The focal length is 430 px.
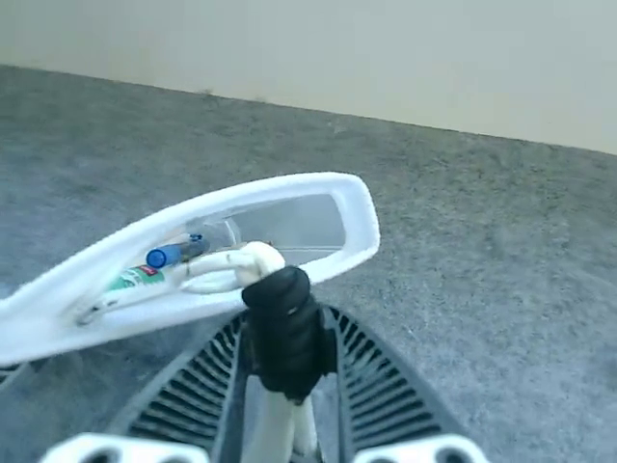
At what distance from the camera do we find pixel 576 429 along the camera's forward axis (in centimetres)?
24.1

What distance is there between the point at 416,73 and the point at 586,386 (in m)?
0.30

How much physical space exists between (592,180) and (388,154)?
184 millimetres

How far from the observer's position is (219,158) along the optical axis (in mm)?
411

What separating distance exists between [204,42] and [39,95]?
207 millimetres

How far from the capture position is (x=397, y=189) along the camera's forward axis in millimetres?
382

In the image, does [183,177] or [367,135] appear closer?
[183,177]

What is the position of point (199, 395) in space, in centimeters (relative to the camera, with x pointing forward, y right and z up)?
(9.1, -2.5, -3.4)

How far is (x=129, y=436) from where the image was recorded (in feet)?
0.25

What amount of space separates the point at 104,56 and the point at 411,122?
34.0 centimetres

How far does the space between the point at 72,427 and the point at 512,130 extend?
1.467 feet

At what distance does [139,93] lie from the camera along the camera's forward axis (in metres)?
0.49

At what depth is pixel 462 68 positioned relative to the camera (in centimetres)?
41.6

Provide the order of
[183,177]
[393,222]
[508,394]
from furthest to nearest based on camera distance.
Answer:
[183,177]
[393,222]
[508,394]

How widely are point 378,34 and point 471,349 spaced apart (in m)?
0.29

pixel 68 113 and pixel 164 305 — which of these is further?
pixel 68 113

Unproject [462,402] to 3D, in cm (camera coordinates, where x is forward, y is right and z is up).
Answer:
(25.0, 8.2, -9.8)

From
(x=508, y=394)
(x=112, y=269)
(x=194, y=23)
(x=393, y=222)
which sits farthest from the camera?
(x=194, y=23)

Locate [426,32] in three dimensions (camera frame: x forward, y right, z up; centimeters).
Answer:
(40.0, 9.8, 18.3)

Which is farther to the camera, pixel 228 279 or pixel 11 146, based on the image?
pixel 11 146

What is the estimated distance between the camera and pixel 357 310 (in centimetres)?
29.4

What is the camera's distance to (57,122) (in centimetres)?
45.0

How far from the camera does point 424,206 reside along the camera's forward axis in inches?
14.43
